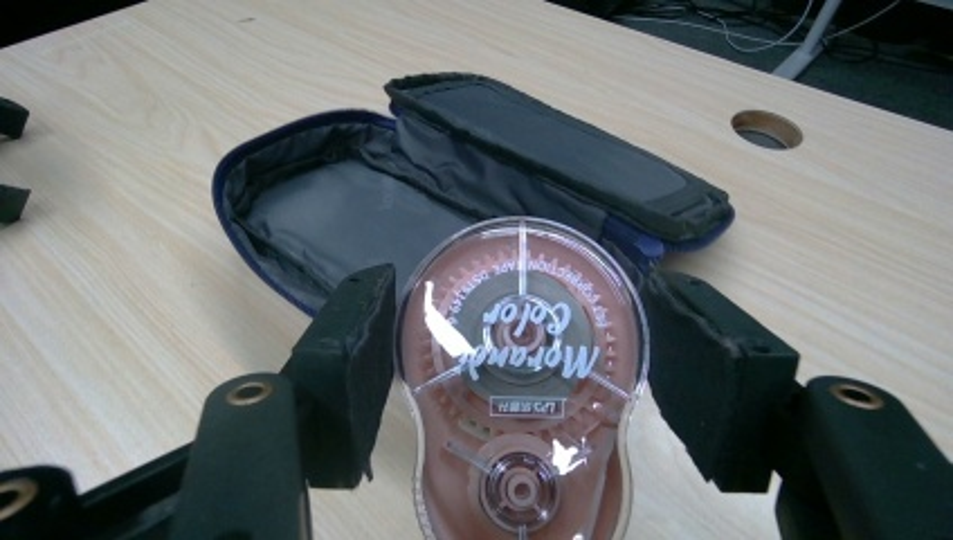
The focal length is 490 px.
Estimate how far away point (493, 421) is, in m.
0.082
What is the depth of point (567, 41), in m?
0.438
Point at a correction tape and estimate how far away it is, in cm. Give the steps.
Position in the image: (524, 331)
Opposite edges: (403, 379), (643, 379)
Size in pixels = 643 - 403 = 240 px
Physical size: about 4.3 cm
Distance from the camera = focal length * physical size / size in pixels = 490 * 4.3 / 240 = 8.8 cm
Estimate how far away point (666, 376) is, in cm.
8.7
